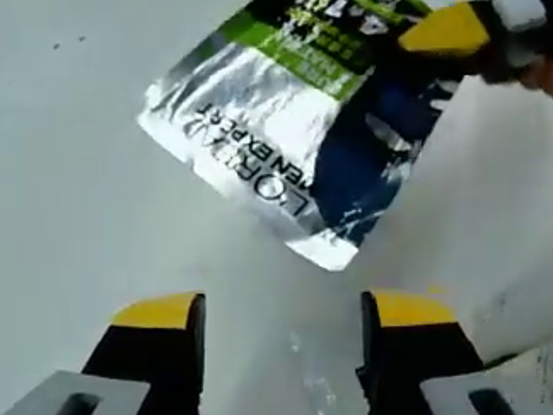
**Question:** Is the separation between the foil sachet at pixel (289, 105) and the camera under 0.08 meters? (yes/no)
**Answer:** no

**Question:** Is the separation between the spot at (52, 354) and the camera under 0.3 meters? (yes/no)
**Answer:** yes

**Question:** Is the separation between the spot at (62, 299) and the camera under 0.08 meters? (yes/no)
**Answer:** no

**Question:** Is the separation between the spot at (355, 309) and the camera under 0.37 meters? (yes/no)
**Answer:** yes

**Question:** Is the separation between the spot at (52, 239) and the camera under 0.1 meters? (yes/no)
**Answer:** no

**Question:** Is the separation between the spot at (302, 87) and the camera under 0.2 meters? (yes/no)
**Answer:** yes

